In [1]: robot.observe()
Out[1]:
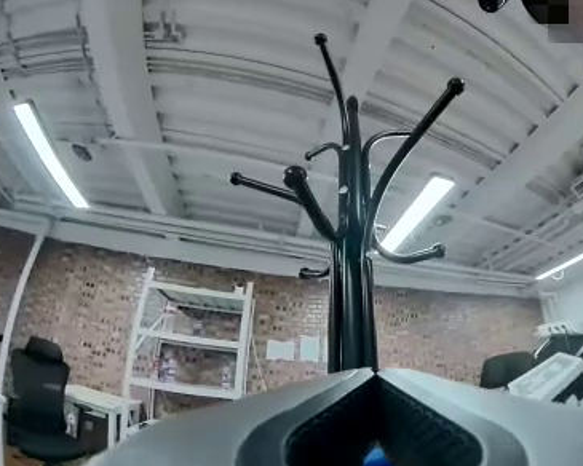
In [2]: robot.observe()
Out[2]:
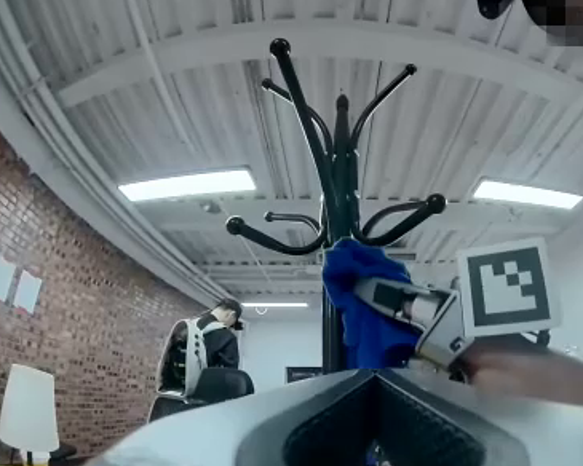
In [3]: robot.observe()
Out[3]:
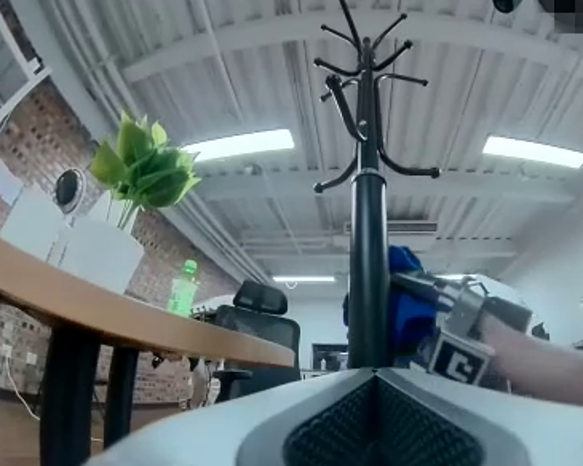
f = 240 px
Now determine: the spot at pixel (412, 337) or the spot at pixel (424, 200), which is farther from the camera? The spot at pixel (424, 200) sits farther back.
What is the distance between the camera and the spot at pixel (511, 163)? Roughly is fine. 2.1 m.
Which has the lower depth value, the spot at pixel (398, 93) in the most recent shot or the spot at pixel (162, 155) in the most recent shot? It looks like the spot at pixel (162, 155) in the most recent shot is nearer.
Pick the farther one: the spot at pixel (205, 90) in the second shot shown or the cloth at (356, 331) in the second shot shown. That's the spot at pixel (205, 90) in the second shot shown.
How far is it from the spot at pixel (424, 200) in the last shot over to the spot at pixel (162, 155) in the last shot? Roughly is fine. It's about 3.4 m.
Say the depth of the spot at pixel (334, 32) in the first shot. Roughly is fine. Estimated at 1.3 m.
